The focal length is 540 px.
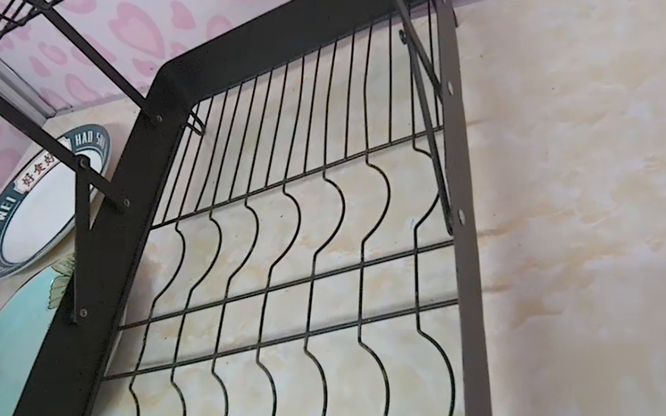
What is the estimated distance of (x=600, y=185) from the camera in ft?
1.000

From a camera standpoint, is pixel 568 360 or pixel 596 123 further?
pixel 596 123

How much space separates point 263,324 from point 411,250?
11.4 centimetres

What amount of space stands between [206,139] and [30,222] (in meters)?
0.258

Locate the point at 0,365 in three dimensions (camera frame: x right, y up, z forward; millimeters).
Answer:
(-300, -135, 493)

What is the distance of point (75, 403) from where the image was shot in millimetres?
368

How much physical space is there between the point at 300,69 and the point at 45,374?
0.320 m

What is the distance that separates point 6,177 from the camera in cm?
84.3

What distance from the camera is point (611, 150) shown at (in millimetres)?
315

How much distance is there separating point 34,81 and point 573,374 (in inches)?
33.28

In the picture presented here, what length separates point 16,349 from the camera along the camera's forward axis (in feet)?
1.640

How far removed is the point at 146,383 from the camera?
399 millimetres

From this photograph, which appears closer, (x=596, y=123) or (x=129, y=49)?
(x=596, y=123)

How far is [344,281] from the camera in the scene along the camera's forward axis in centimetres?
35.5

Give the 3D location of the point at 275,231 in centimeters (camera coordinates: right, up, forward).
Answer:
(-4.3, -1.8, 41.8)

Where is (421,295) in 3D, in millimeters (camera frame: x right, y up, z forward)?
(54, -50, 321)

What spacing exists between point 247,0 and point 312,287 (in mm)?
348

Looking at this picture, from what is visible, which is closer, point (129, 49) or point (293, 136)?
point (293, 136)

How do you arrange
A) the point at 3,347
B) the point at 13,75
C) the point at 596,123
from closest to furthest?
the point at 596,123
the point at 3,347
the point at 13,75

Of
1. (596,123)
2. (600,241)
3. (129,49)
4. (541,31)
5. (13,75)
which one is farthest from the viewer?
(13,75)

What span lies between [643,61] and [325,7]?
25.6 centimetres

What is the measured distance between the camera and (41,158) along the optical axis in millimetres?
694

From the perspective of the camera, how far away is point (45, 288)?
519mm
